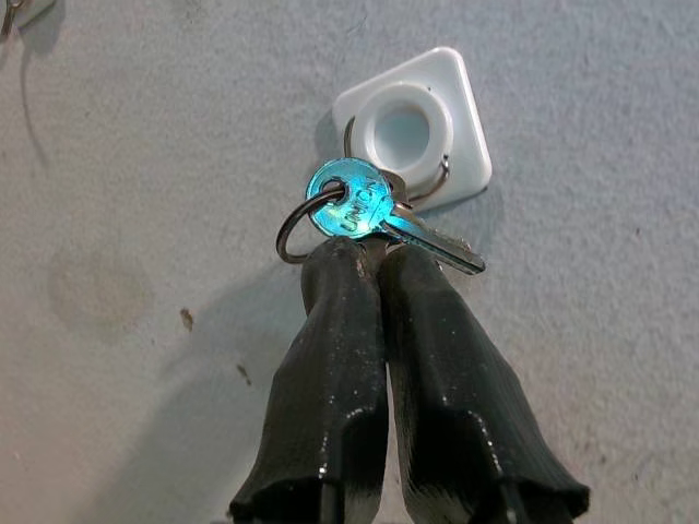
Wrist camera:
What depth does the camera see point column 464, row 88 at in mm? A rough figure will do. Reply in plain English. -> The z-distance from the camera to point column 464, row 88 is 120 millimetres.
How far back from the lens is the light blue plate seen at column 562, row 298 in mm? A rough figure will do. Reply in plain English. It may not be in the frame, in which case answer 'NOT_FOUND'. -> NOT_FOUND
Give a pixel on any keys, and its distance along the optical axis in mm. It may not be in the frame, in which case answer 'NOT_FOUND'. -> column 367, row 213, 114 millimetres
